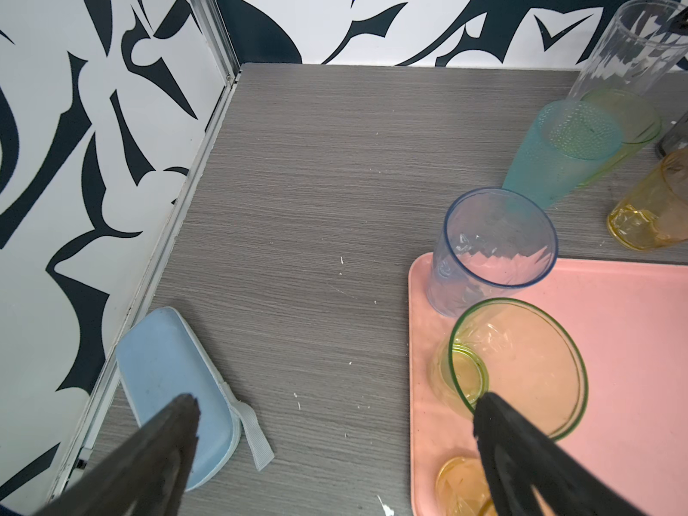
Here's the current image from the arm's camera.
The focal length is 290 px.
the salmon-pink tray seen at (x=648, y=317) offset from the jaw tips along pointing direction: 18.8 centimeters.
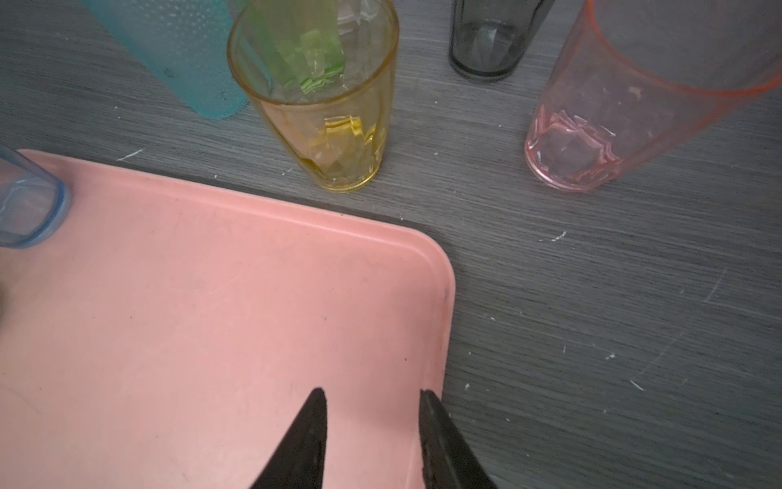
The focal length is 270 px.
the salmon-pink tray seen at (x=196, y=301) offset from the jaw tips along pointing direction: 9.0 centimeters.
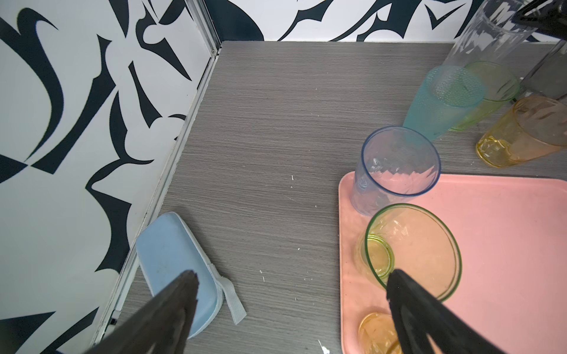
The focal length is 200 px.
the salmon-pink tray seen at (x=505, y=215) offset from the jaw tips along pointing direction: 18.7 centimeters.
